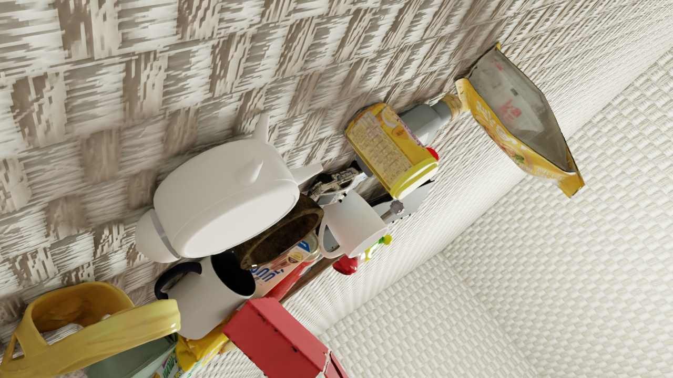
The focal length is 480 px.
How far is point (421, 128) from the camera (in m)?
0.641
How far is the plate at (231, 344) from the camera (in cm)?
98.1
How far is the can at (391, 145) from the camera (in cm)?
57.2
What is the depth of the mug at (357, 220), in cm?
79.0
